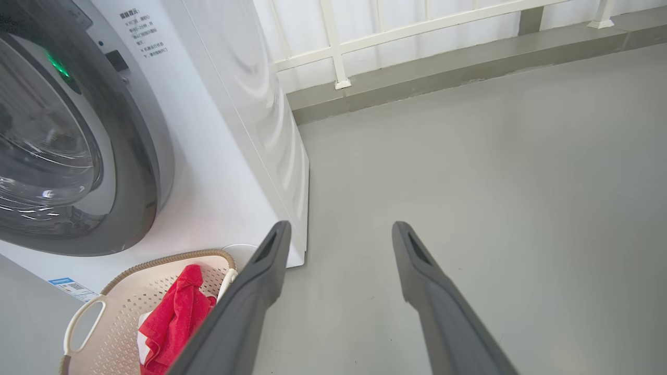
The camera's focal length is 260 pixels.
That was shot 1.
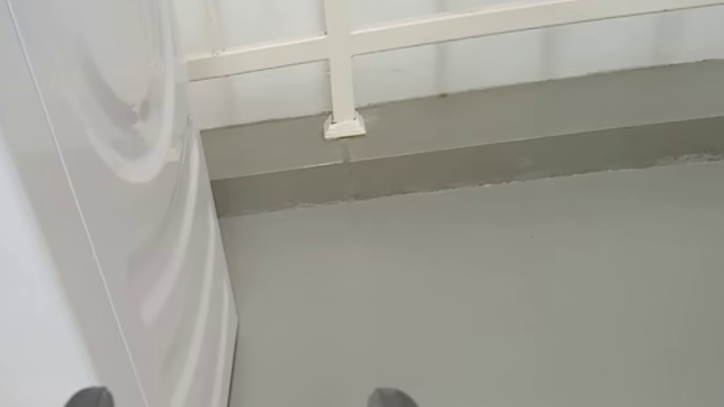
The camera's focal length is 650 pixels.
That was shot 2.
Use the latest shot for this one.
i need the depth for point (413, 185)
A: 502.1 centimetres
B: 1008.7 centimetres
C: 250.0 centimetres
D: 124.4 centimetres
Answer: D
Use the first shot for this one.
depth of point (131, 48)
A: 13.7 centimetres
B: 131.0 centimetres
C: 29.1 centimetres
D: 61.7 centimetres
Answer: C
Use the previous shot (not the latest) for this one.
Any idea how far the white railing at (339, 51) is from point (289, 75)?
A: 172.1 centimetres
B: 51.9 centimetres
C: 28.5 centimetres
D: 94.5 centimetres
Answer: C
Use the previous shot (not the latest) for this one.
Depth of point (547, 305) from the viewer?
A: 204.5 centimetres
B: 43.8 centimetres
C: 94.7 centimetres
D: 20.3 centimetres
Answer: B
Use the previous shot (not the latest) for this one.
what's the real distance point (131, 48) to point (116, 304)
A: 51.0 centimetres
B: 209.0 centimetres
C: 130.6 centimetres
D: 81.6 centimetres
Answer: A
